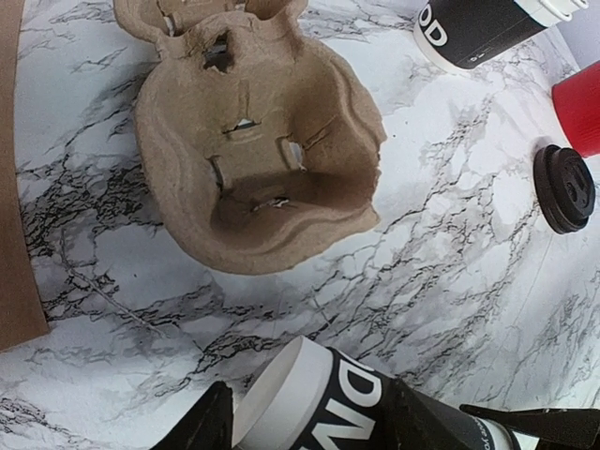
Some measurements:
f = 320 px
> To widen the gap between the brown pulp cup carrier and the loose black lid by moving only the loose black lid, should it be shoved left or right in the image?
Right
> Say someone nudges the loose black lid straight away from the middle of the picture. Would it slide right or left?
Right
